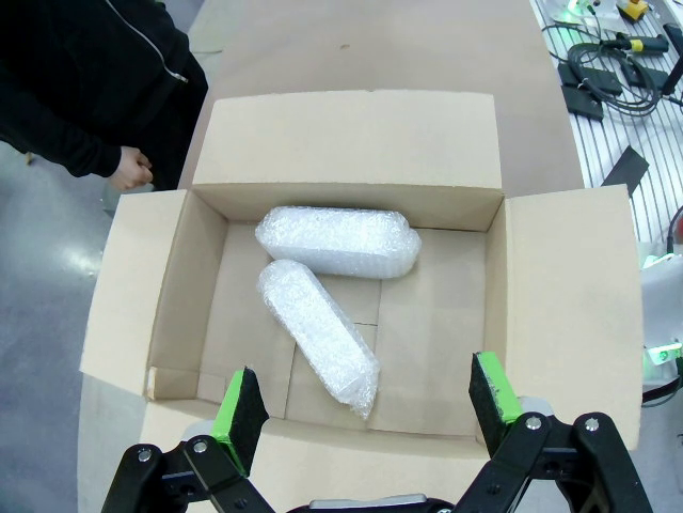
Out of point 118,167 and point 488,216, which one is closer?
point 488,216

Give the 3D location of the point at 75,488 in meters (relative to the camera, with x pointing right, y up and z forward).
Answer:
(-1.303, -1.113, 1.329)

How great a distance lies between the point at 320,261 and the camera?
16.54 inches

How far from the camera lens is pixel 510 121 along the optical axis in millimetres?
497

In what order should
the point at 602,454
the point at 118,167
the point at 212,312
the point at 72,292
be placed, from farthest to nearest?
the point at 72,292
the point at 118,167
the point at 212,312
the point at 602,454

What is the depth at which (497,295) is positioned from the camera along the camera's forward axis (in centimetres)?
36.6

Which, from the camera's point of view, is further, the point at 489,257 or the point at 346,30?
the point at 346,30

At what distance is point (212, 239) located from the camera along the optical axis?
0.480 m

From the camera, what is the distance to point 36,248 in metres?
1.790

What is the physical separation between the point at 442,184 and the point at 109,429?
5.703 ft

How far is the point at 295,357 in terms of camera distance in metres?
0.445

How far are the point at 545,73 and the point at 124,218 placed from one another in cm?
66.1

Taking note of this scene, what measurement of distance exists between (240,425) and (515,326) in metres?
0.282

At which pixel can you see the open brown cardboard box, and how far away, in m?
[555,290], 0.310 m

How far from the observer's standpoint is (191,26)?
2.088 meters

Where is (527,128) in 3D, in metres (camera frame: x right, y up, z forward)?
(0.268, 0.190, 0.489)

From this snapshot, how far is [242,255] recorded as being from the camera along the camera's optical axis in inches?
19.52

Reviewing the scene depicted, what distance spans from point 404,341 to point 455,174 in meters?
0.191
